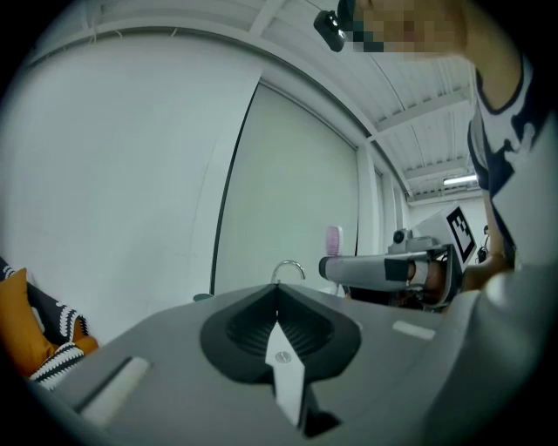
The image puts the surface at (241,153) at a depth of 78.2 centimetres.
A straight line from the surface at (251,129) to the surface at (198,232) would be 80.3 centimetres long.
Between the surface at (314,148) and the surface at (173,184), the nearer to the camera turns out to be the surface at (173,184).
